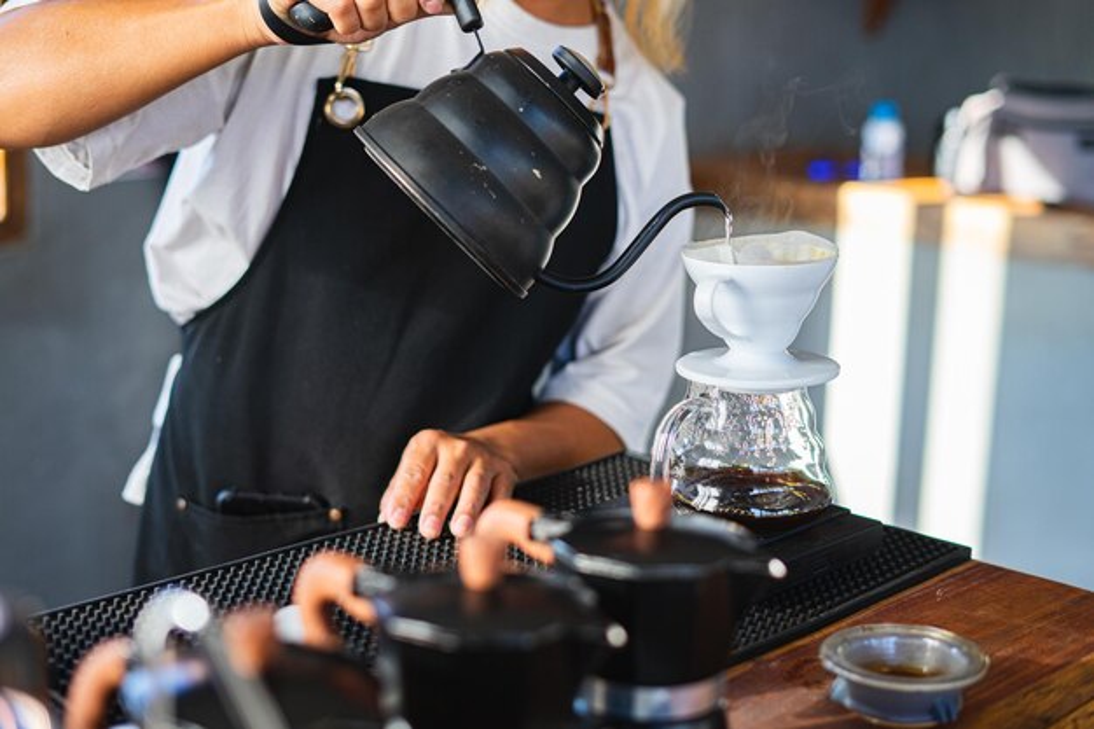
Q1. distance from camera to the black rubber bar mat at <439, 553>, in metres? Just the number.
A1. 1.73

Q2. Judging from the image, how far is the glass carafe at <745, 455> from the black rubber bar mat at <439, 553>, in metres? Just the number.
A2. 0.24

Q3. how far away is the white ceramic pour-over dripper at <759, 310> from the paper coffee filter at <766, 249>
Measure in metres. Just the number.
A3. 0.10

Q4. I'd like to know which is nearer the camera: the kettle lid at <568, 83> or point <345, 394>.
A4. kettle lid at <568, 83>

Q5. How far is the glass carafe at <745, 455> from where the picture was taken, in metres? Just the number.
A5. 1.72

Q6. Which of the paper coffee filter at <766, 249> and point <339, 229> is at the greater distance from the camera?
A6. point <339, 229>

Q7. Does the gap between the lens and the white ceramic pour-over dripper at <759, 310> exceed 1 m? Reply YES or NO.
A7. YES.

